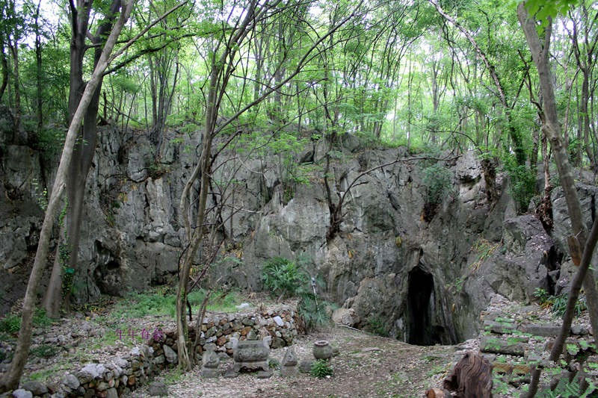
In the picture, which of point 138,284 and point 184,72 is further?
point 184,72

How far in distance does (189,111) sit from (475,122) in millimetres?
9205

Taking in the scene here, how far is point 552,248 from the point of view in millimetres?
7527

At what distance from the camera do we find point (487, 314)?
6.87 meters

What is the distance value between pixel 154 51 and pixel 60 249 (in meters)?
4.36

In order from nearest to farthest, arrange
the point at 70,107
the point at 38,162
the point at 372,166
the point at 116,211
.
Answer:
the point at 70,107 → the point at 38,162 → the point at 116,211 → the point at 372,166

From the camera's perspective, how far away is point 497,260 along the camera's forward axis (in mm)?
8445

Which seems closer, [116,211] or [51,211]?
[51,211]

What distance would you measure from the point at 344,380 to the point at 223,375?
2.09 m

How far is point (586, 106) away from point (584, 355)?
6.46 meters

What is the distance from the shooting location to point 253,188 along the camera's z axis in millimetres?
12781

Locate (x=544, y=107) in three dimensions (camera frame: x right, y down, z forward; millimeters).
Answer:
(2176, -808, 3385)

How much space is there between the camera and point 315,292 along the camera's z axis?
33.3 ft

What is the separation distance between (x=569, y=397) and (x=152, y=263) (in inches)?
406

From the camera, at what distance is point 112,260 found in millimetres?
10547

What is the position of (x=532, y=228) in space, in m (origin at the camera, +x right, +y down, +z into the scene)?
(4.89, 0.61, 7.99)

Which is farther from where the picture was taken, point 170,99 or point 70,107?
point 170,99

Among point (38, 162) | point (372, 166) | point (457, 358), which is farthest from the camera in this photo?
point (372, 166)

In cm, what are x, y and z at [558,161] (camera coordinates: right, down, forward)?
(206, -30, 304)

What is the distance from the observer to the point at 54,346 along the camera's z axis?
5.84 metres

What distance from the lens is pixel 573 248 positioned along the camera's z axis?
253cm

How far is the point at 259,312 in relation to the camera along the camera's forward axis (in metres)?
8.84

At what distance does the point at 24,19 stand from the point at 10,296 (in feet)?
19.5
